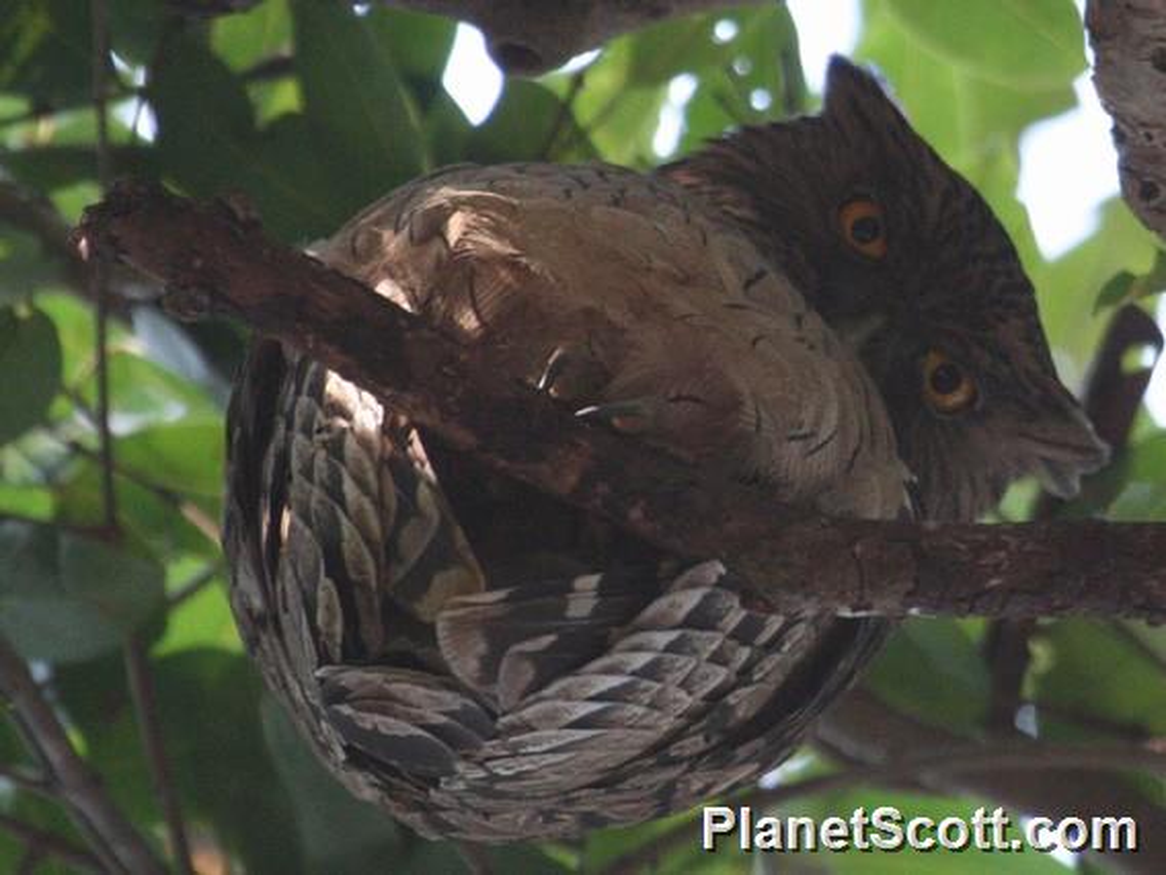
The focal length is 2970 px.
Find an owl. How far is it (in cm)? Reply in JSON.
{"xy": [680, 356], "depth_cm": 91.6}
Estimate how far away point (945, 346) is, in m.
1.079
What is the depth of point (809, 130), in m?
1.127
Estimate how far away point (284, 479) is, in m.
0.935
